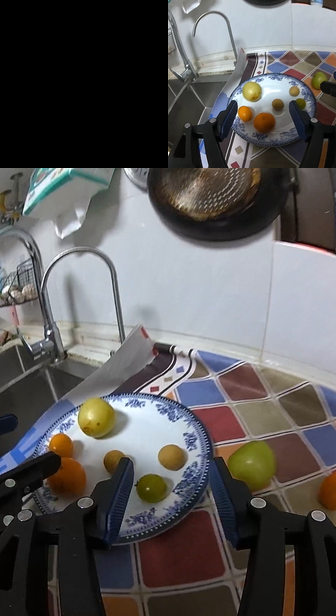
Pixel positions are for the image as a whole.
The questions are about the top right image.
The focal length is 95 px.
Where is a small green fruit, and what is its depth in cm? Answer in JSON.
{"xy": [301, 103], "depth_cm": 19.1}
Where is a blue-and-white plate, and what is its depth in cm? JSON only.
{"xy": [307, 94], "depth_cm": 22.1}
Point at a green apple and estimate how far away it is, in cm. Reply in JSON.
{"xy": [318, 79], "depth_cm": 22.3}
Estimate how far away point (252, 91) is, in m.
0.213
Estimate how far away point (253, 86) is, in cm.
21.9
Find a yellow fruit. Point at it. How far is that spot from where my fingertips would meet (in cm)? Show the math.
Where the fingertips would meet: pixel (263, 102), depth ≈ 13.1 cm
Yellow fruit: pixel (251, 91), depth ≈ 21.3 cm
Ahead = object depth - fingertip depth = 21.3 - 13.1 = 8.2 cm
Right of the fingertips ≈ -2.6 cm
Down from the fingertips ≈ -0.4 cm
Straight-line distance = sqrt(ahead^2 + right^2 + down^2) = sqrt(8.2^2 + (-2.6)^2 + (-0.4)^2) = 8.6 cm
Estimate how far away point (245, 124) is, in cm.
18.0
